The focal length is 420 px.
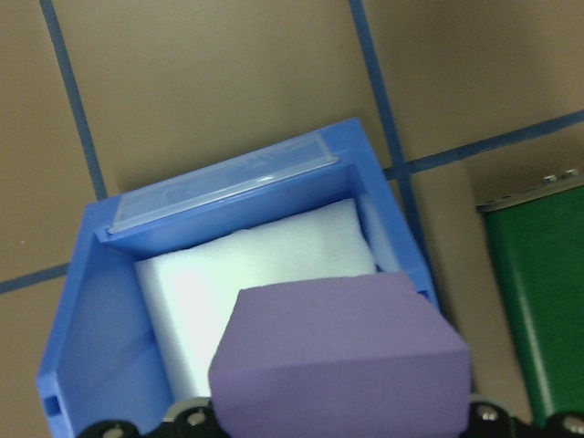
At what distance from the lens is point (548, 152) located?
1.071 ft

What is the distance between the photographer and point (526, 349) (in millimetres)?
274

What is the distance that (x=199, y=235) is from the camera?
1.025 ft

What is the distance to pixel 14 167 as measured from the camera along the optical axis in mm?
358

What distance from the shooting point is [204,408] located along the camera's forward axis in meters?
0.115

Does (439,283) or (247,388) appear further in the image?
(439,283)

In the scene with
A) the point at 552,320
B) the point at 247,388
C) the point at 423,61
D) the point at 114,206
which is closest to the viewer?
the point at 247,388

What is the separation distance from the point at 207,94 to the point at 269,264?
14.8 cm

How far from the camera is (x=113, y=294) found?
0.937 ft

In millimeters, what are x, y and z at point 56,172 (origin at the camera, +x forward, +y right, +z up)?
(355, -202, 40)

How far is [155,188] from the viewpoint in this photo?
0.301 metres

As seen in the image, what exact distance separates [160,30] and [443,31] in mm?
226

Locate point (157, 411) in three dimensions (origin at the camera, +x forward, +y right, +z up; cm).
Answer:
(29.6, -9.7, -13.5)

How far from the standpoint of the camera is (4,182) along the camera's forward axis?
0.359 m

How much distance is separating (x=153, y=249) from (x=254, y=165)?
10.1 centimetres

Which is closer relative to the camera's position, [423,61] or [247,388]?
[247,388]

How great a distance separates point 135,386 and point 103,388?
0.104ft
